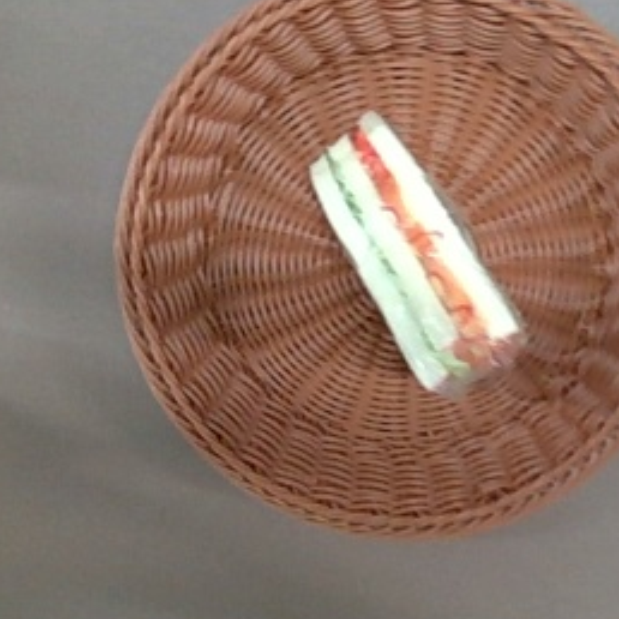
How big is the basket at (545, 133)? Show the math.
True size: about 29.2 cm
Edges: (203, 453), (616, 41)
Size in the image = sqrt((616 - 203)^2 + (453 - 41)^2) = 583 px
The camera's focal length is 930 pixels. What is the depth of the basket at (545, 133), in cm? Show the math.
Depth = focal length * true size / size in the image = 930 * 29.2 / 583 = 46.6 cm
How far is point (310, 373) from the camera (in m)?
0.53
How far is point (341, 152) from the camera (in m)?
0.47
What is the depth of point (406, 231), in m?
0.43
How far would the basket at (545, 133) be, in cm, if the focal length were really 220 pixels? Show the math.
Depth = focal length * true size / size in the image = 220 * 29.2 / 583 = 11.0 cm
